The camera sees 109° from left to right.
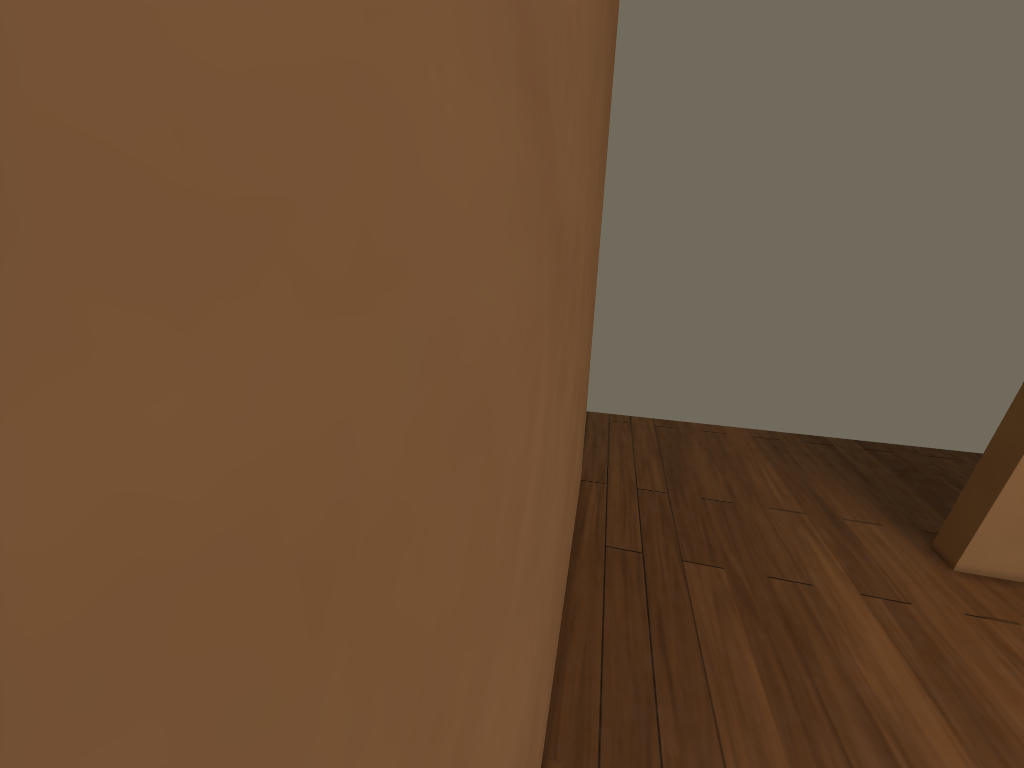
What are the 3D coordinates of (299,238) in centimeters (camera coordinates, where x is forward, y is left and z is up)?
(5.8, 3.4, 2.3)

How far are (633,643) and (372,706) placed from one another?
118.1 centimetres

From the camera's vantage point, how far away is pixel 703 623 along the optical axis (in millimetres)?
1065

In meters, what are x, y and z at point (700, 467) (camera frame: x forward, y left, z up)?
(1.777, -0.917, -0.406)

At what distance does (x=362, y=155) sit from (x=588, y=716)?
1.163 meters

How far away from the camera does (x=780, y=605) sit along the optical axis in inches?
43.91

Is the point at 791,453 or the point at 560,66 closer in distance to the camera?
the point at 560,66

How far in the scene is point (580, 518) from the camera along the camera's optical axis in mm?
1461

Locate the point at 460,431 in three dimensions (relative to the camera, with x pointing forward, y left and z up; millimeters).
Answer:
(135, 19, -18)

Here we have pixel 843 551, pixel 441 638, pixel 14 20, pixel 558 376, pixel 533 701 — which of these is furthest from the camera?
pixel 843 551

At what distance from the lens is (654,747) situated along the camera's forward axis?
80.8cm

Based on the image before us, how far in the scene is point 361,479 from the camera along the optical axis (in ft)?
0.261

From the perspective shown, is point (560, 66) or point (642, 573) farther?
point (642, 573)

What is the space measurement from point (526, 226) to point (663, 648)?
3.964ft

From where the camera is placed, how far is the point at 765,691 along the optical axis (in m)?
0.906

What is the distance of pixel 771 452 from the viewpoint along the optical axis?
6.221 feet

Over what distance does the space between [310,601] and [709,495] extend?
181.8 centimetres

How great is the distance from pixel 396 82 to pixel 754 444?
2345mm

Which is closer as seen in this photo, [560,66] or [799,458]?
[560,66]

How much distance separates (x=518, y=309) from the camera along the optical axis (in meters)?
0.205

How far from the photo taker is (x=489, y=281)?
152 mm

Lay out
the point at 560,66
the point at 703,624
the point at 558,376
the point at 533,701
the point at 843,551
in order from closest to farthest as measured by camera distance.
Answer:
the point at 560,66, the point at 558,376, the point at 533,701, the point at 703,624, the point at 843,551
